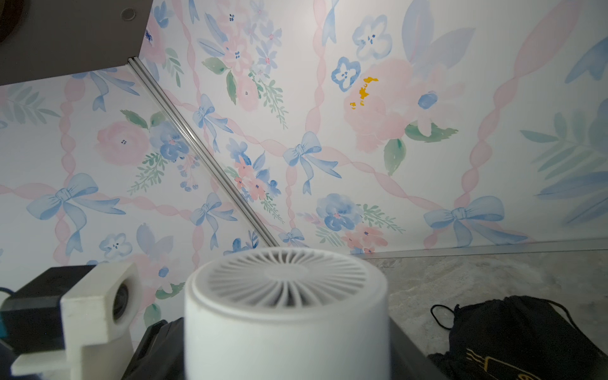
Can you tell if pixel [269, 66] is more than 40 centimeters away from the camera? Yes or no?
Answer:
Yes
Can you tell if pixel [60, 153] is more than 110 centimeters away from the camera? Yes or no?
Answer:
No
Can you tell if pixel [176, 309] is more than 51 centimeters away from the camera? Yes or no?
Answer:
Yes
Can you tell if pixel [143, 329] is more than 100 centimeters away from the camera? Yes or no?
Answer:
No
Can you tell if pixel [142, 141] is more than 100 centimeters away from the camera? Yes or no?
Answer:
No
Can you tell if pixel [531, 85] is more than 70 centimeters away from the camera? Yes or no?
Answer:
No
